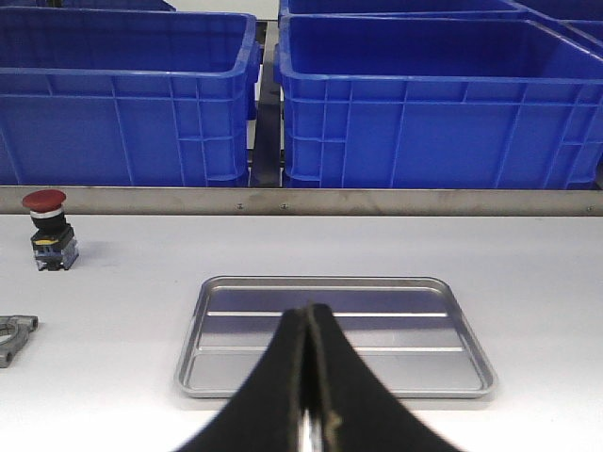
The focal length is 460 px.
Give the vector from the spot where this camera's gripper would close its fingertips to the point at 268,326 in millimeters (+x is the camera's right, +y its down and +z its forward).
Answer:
(-29, 64, 284)

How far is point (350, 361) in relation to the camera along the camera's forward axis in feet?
0.283

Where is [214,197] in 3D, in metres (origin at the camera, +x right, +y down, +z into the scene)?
(-0.108, -0.023, 0.596)

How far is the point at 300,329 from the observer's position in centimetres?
9.9

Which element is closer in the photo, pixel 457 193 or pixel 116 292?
pixel 116 292

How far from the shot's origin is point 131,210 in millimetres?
601

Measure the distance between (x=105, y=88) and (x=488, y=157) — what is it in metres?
0.460

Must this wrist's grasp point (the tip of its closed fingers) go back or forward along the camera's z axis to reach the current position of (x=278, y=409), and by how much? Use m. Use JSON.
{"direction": "back", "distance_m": 0.045}

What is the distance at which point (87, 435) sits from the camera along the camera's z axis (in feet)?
1.001

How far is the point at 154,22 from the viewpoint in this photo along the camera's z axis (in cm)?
76.5

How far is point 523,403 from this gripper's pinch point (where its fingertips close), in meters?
0.290

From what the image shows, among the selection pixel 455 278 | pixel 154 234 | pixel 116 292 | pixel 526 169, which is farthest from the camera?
pixel 526 169

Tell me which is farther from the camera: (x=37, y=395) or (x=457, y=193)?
(x=457, y=193)

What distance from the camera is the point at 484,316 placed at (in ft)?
1.393

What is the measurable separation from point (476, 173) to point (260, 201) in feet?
0.912

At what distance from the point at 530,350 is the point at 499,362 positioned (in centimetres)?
3.4

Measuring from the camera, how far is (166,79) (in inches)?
20.21

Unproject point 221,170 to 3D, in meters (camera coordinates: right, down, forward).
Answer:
(-0.097, -0.056, 0.586)

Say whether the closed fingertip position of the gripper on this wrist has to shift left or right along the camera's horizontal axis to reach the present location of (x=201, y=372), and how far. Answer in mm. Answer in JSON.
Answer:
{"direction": "left", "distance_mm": 77}

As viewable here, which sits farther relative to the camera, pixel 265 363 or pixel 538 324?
pixel 538 324

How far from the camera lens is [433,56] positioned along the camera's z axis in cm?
80.7

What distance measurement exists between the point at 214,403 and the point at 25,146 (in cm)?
41.3

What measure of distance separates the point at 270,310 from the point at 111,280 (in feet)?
0.553

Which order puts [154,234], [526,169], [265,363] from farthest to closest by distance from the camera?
[526,169] → [154,234] → [265,363]

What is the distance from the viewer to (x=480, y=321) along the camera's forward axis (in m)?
0.418

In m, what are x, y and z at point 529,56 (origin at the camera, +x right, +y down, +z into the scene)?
(0.376, -0.258, 0.762)

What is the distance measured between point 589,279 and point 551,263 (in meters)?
0.038
